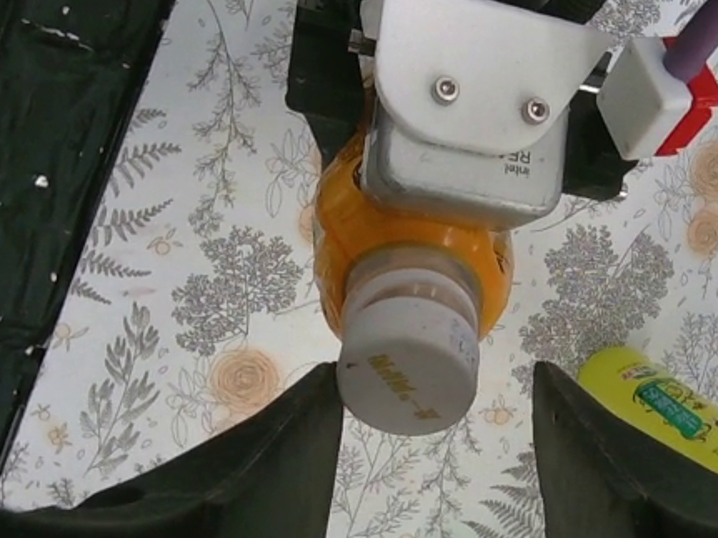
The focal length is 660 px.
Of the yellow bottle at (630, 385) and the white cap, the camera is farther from the yellow bottle.
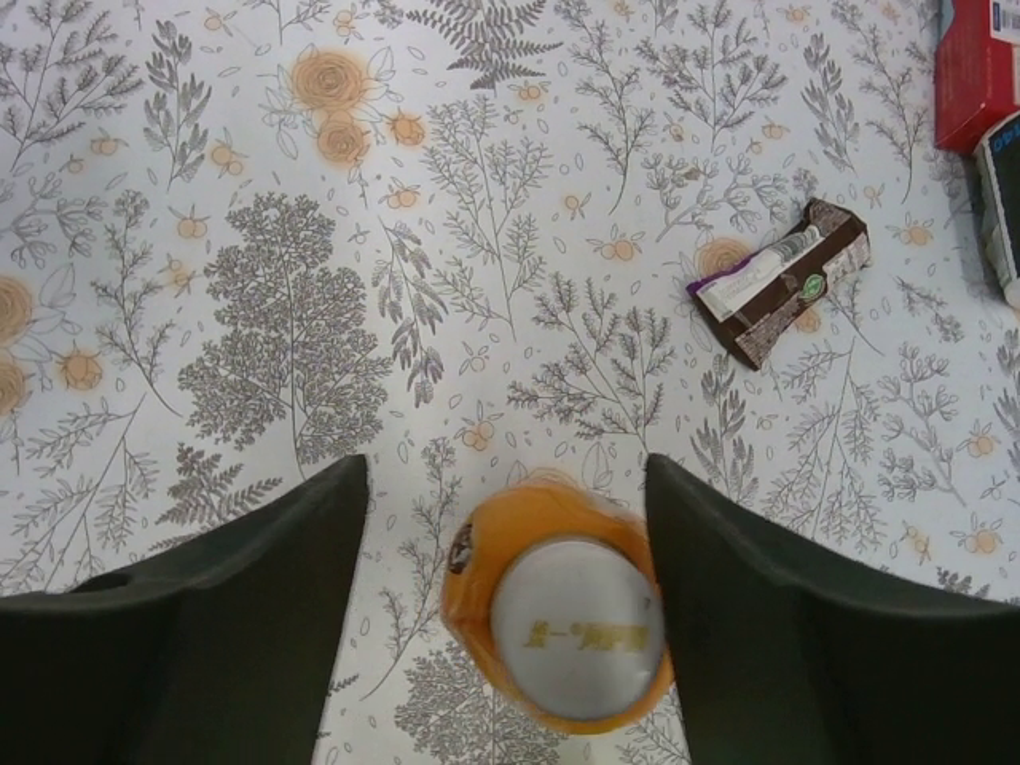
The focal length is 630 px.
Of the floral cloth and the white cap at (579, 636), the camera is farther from the floral cloth.
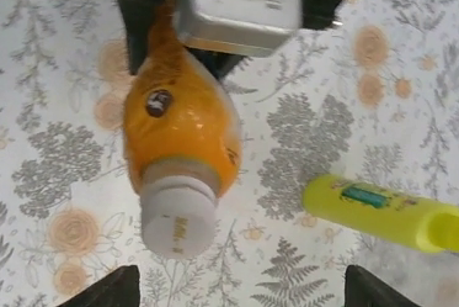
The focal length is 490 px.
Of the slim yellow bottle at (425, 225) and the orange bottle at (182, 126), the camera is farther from the slim yellow bottle.
